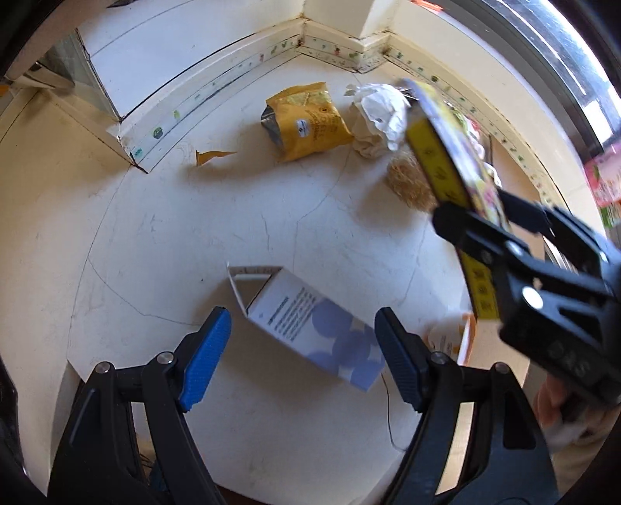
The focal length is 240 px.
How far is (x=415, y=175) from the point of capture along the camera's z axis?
18.6 centimetres

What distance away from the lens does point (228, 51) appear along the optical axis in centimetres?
19.3

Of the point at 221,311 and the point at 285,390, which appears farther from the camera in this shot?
the point at 285,390

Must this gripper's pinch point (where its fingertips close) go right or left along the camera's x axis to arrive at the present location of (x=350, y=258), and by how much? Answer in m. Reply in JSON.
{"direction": "right", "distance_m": 0.035}

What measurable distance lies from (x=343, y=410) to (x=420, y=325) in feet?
0.316

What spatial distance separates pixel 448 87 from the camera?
0.291 meters

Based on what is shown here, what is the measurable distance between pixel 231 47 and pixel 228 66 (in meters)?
0.026

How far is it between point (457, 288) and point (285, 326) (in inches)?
6.79

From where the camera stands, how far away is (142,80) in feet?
0.447

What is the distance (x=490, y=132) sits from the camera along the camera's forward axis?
0.300m

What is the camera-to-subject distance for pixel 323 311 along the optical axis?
0.453 ft

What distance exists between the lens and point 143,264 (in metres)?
0.160

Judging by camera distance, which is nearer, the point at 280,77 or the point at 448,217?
the point at 448,217

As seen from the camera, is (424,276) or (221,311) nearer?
(221,311)

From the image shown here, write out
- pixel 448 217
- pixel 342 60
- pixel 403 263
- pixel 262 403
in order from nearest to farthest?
pixel 448 217 → pixel 262 403 → pixel 403 263 → pixel 342 60

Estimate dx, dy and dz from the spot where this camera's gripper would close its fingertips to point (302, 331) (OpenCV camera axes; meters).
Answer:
(-0.002, 0.015, 0.002)

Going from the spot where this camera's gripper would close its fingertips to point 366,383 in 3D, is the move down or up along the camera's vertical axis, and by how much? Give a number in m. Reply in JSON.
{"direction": "down", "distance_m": 0.051}

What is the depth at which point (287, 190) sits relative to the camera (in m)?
0.196

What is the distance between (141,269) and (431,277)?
0.822 feet

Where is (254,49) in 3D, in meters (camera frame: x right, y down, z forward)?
(-0.066, -0.246, 0.220)

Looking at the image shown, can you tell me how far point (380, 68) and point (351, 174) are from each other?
24.2cm

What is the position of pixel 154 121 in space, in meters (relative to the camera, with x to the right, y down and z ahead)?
(-0.144, -0.118, 0.170)

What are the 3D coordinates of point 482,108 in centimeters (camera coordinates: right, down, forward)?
(30.4, -23.8, 27.9)

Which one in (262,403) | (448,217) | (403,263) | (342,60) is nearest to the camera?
(448,217)

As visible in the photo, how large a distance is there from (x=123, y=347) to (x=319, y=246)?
18.5 cm

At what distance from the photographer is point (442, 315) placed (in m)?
0.191

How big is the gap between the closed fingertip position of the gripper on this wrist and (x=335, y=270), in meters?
0.061
